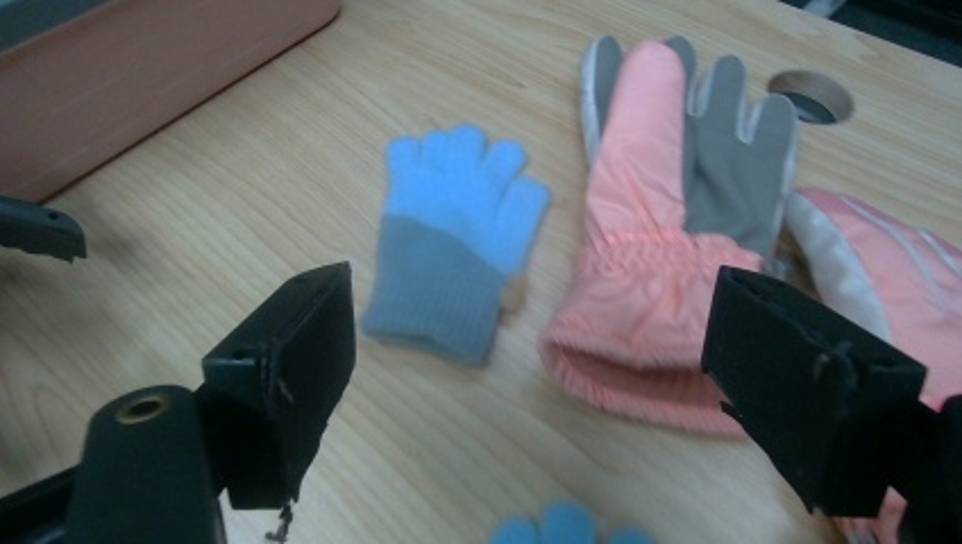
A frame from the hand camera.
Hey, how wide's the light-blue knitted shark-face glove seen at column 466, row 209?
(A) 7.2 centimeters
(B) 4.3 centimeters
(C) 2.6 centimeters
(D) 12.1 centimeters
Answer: (A) 7.2 centimeters
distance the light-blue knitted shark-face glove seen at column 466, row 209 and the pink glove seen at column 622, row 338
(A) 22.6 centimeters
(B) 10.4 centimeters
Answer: (B) 10.4 centimeters
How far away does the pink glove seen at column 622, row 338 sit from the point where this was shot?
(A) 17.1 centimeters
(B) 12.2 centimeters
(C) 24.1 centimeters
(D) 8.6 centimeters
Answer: (A) 17.1 centimeters
